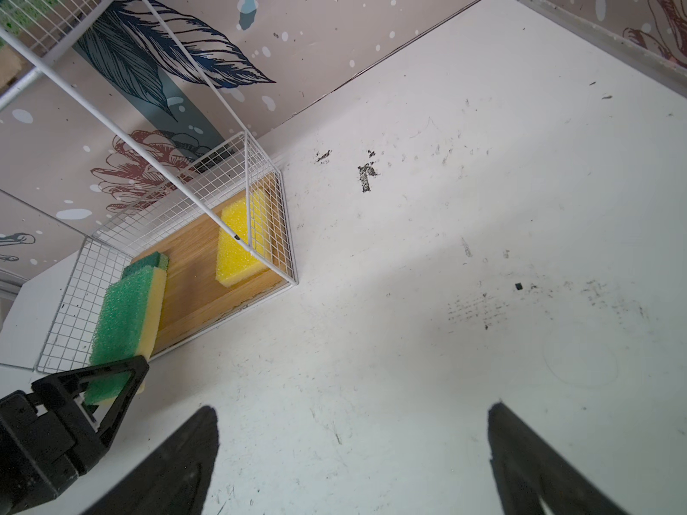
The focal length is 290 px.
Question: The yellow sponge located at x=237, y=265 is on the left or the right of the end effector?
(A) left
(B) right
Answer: (A) left

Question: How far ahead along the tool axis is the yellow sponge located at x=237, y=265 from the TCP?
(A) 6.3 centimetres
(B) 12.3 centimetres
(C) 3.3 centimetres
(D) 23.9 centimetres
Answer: (D) 23.9 centimetres

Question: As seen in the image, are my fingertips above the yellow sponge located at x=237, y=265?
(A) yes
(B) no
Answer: (B) no

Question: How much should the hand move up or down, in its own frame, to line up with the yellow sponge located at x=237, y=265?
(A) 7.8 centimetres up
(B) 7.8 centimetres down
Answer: (B) 7.8 centimetres down

